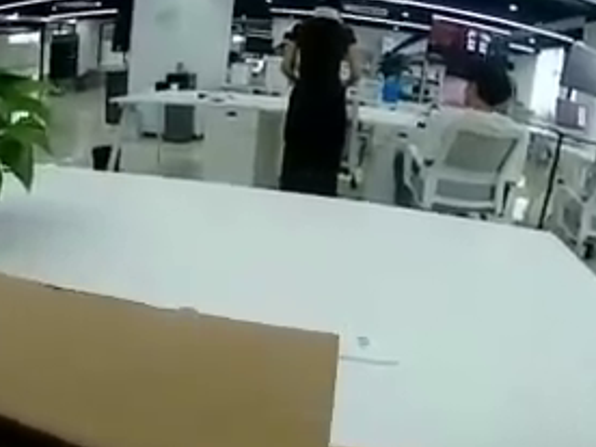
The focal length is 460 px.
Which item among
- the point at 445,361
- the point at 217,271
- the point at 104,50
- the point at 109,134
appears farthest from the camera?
the point at 104,50

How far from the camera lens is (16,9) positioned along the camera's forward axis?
491.8 centimetres

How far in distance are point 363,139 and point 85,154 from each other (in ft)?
9.226

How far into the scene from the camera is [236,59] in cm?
547.2

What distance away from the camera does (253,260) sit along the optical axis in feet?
2.258

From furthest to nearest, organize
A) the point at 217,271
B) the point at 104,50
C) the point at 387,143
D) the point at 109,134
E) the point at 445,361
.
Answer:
the point at 104,50 → the point at 109,134 → the point at 387,143 → the point at 217,271 → the point at 445,361

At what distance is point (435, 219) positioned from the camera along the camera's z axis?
38.80 inches

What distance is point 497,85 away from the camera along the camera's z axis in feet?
6.925

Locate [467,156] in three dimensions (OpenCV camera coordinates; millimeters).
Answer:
(875, -353, 2232)

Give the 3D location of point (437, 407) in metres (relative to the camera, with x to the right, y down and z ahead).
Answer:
(0.137, 0.179, 0.406)

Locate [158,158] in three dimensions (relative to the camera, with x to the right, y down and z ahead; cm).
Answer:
(-133.7, -63.2, 422.2)

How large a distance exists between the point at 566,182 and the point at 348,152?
190.8 cm

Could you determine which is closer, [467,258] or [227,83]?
[467,258]

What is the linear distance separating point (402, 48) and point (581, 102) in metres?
2.870

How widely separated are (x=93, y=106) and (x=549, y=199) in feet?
16.257

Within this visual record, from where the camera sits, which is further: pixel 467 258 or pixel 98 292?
pixel 467 258

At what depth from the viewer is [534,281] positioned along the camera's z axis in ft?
2.333

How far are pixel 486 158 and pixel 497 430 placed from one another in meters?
2.096

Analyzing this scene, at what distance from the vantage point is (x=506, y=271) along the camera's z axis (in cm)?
74.8

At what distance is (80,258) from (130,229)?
0.433 feet

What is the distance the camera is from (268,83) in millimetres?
5386

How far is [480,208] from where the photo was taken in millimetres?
2410

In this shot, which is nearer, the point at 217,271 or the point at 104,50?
the point at 217,271
